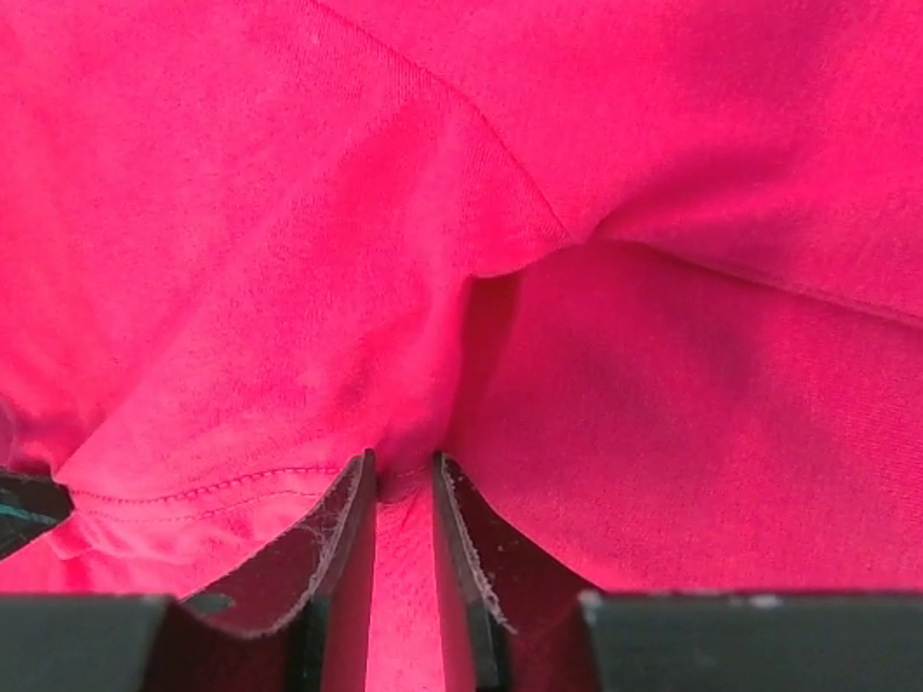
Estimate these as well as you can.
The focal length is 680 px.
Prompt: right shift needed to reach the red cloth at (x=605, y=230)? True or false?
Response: True

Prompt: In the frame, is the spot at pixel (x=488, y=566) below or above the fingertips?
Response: Below

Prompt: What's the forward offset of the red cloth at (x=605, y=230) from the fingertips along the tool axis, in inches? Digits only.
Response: 0.7

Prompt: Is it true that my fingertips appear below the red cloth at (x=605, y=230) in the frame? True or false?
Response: True

